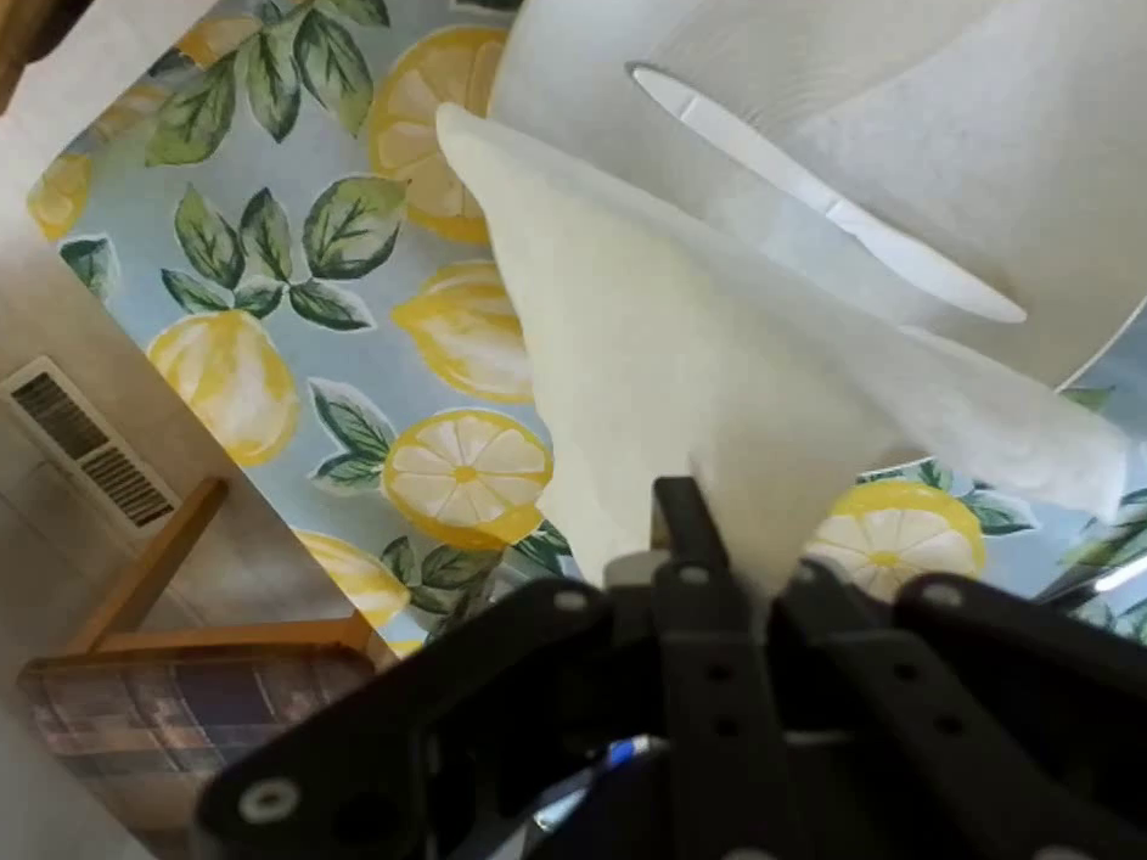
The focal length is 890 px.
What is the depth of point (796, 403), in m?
0.151
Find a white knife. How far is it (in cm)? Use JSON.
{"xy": [826, 196], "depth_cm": 30.6}
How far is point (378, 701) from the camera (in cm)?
10.0
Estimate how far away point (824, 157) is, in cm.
30.3
